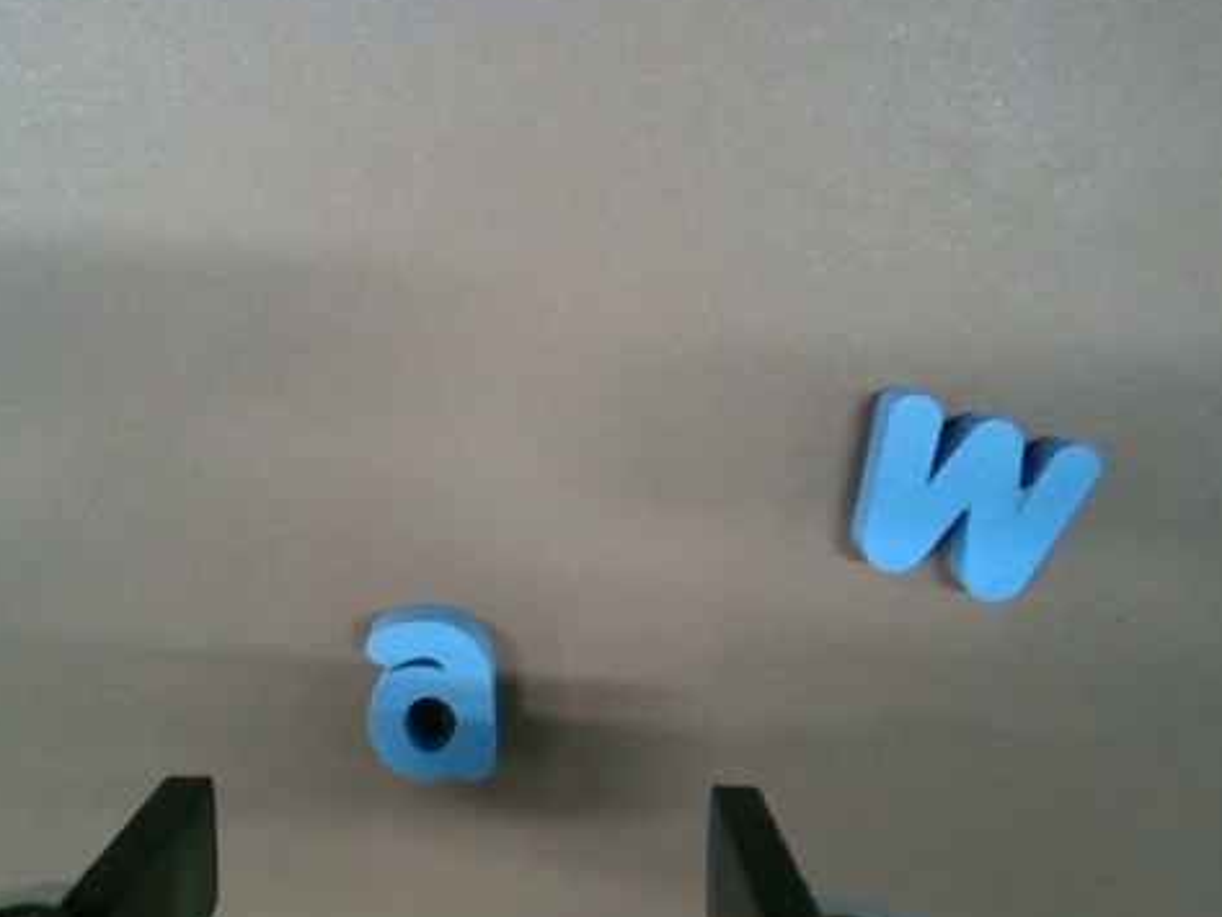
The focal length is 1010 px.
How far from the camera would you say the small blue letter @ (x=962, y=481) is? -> ~7 in
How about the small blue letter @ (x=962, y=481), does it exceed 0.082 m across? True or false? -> false
